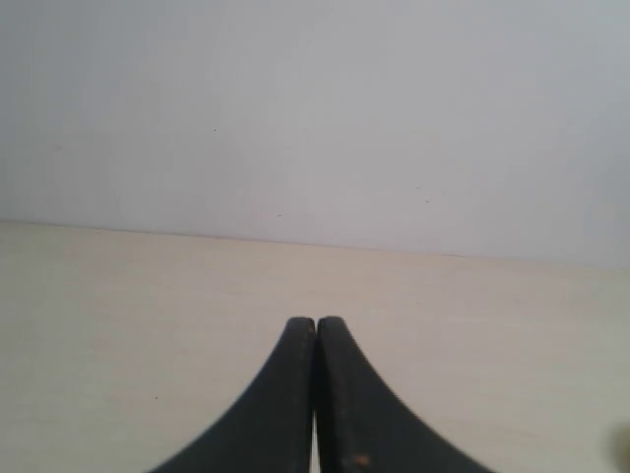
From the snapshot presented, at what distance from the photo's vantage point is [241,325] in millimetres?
518

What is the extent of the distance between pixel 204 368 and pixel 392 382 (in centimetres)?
17.5

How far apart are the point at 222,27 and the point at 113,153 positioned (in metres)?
0.239

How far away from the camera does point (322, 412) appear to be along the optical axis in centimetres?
9.4

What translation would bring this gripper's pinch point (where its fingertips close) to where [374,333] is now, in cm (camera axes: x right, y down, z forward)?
(6.3, 8.8, 39.4)

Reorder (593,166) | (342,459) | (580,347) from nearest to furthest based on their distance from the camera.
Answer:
(342,459) < (580,347) < (593,166)

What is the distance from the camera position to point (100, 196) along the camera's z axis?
0.722m

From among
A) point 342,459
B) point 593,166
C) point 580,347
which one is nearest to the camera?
point 342,459

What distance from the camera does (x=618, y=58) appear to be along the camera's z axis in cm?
57.8

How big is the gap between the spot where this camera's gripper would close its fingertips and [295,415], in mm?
45

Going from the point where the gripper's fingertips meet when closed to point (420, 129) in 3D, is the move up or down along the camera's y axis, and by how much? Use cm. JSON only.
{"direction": "up", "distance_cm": 15.0}

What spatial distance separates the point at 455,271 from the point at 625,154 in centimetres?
26.1

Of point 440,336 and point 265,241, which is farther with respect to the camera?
point 265,241

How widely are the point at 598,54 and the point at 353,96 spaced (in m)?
0.290

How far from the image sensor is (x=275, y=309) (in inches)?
21.62

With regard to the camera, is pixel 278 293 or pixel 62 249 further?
pixel 62 249

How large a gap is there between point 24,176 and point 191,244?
0.268 metres

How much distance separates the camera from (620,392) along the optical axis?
45.1 centimetres

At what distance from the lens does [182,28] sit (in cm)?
61.2

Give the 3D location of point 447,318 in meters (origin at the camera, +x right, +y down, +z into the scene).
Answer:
(0.151, 0.113, 0.549)

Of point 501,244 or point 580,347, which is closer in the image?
point 580,347

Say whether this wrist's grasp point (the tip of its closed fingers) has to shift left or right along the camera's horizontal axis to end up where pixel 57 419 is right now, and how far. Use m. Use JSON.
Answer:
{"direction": "left", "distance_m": 0.206}

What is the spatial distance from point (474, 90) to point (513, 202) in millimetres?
167

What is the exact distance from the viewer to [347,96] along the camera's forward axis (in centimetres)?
62.8

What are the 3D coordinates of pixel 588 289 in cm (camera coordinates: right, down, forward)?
(35.5, 9.2, 63.3)

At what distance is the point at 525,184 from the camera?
25.90 inches

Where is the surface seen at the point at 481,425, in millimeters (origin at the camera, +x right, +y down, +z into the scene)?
(140, 171, 405)
